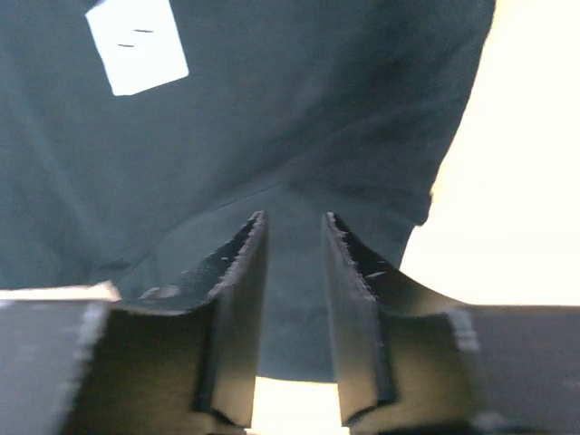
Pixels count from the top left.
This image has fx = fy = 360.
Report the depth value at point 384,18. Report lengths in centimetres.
Roughly 16.4 cm.
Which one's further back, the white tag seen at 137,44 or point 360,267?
The white tag seen at 137,44.
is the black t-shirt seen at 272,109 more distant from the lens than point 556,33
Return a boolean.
True
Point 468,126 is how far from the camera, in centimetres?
Roughly 16.9 cm.
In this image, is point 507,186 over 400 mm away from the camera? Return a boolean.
False
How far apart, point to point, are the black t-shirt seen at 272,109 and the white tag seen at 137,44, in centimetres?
Roughly 10.0 cm.
